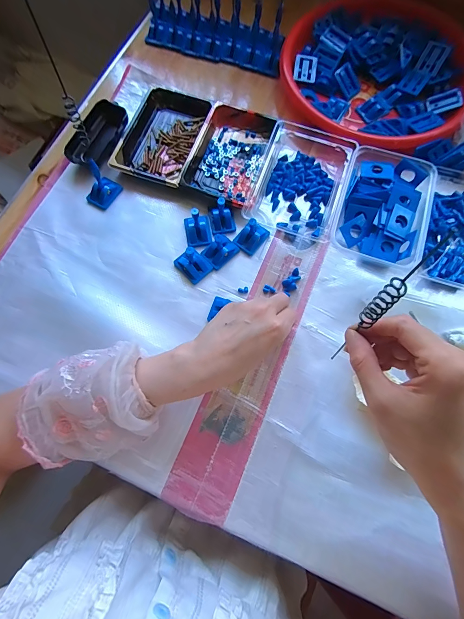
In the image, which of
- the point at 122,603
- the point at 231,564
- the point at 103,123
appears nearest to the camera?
the point at 122,603

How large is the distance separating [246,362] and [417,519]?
0.243m

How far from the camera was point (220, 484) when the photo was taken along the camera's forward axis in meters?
0.337

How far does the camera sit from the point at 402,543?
1.050 ft

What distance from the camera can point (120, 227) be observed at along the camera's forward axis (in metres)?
0.438

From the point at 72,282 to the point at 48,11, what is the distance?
0.939m

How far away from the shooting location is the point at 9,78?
94.1 cm

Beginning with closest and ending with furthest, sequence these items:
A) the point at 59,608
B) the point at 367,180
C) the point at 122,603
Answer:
the point at 59,608 < the point at 122,603 < the point at 367,180

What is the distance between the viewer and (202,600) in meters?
0.306

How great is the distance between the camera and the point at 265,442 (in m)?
0.352

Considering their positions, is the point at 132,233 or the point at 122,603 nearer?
the point at 122,603

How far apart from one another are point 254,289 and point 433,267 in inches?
9.42

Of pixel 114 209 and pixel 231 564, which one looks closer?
pixel 231 564

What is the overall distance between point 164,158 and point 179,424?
0.379 meters

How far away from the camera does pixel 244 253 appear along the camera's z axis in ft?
1.400

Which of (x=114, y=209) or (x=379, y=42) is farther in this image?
(x=379, y=42)

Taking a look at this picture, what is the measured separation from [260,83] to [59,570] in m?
0.696

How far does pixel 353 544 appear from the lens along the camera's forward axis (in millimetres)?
326

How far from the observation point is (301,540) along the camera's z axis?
0.330 m

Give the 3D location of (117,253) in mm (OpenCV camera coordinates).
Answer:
(-157, -77, 425)

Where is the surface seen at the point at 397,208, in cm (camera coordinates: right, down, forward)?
(22.1, -13.4, 41.6)

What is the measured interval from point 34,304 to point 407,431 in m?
0.426

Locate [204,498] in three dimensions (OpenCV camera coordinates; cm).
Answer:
(-2.9, 20.4, 33.6)
